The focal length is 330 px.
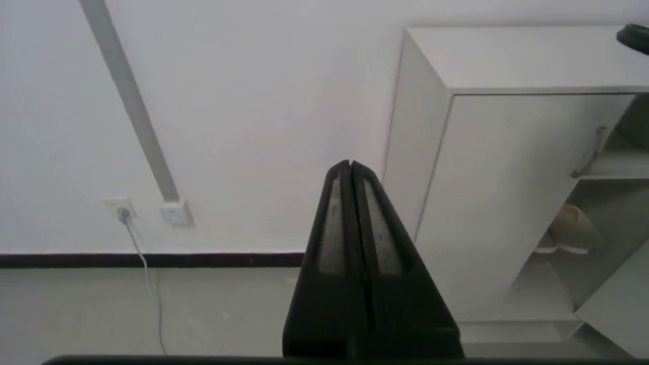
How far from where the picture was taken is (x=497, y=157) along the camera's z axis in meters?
0.52

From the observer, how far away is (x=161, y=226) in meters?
1.04

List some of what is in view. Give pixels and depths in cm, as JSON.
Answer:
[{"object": "cabinet", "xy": [507, 203], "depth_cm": 59.1}, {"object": "door handle", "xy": [595, 154], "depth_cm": 52.4}, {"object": "light beige slipper", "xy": [570, 229], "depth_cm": 83.2}]

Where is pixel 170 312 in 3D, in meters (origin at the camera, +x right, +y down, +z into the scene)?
(-0.492, 0.404, 1.070)

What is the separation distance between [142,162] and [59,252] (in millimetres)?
564

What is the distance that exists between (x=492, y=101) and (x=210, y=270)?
1.03 meters

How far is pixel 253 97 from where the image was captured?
0.77 m

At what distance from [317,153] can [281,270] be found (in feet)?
1.63

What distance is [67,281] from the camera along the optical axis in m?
1.13

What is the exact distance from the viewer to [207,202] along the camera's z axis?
97.8 cm

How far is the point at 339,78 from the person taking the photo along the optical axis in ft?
2.42

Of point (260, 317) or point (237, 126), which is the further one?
point (260, 317)

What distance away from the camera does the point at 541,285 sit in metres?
0.98

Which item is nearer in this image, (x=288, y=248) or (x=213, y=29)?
(x=213, y=29)

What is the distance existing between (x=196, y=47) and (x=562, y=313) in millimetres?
1155

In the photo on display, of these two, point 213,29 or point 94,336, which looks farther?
point 94,336

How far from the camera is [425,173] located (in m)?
0.56

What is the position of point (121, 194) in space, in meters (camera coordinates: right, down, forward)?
(-0.581, 0.019, 0.953)
